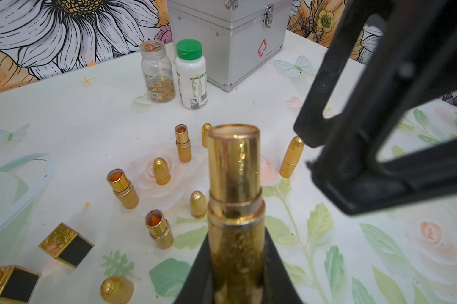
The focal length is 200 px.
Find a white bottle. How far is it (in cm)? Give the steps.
Position in the image: (190, 61)
Opposite edges: (177, 76), (205, 72)
Size in pixels = √((205 − 177)² + (76 − 72)²) = 28 px
Physical size ≈ 4.7 cm
Depth = focal length × physical size ÷ size in pixels = 200 × 4.7 ÷ 28 = 33.6 cm
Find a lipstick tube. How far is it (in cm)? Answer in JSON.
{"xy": [0, 287], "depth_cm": 16.4}
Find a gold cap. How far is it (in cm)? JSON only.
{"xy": [117, 288], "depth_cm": 17.5}
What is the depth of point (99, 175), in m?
0.278
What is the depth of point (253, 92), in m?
0.434
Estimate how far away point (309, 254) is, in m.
0.232
